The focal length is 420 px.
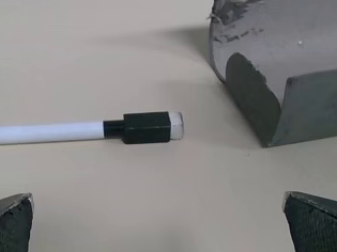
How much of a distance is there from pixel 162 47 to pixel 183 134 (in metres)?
0.084

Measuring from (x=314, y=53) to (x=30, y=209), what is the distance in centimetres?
23.7

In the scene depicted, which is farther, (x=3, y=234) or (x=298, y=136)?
(x=298, y=136)

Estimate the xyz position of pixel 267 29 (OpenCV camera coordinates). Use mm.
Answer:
(62, -61, 286)

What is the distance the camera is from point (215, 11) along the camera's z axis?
0.267 meters

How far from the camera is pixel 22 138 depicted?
0.684 feet

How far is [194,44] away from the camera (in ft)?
0.949

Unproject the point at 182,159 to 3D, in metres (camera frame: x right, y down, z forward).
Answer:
(0.007, 0.017, 0.209)

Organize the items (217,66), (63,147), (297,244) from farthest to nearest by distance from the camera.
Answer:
(217,66) > (63,147) > (297,244)

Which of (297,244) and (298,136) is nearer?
(297,244)

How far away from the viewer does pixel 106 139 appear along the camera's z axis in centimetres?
21.7

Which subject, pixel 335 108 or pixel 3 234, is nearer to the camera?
pixel 3 234

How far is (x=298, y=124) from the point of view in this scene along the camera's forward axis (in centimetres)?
21.6

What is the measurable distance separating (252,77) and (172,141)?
0.053m

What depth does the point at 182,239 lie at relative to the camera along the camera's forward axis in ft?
0.560

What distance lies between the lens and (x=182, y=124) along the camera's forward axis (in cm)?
21.8

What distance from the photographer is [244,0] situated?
0.270 m

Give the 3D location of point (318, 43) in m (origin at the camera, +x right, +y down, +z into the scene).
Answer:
(0.097, -0.054, 0.295)

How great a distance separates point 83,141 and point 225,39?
0.119 m

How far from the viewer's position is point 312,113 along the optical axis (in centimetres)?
21.5

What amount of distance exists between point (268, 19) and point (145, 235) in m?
0.175

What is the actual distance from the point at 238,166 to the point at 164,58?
0.326 feet

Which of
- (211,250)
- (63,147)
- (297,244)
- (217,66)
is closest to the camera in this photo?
(297,244)
